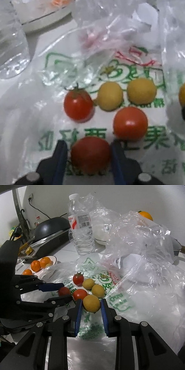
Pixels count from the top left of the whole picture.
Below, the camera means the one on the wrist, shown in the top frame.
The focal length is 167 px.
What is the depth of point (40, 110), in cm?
14.7
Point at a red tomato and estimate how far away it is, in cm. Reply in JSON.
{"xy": [90, 158], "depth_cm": 10.6}
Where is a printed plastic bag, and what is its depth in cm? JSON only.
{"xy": [156, 146], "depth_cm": 12.5}
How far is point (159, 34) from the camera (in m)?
0.151
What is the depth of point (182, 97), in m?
0.101
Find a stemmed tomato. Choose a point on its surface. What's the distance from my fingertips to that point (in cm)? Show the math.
Where the fingertips would meet: at (87, 148), depth ~ 13.1 cm
Stemmed tomato: at (78, 105), depth ~ 13.5 cm
Ahead = object depth - fingertip depth = 13.5 - 13.1 = 0.4 cm
Right of the fingertips ~ -0.7 cm
Down from the fingertips ~ -3.4 cm
Distance = sqrt(ahead**2 + right**2 + down**2) = sqrt(0.4**2 + (-0.7)**2 + (-3.4)**2) = 3.5 cm
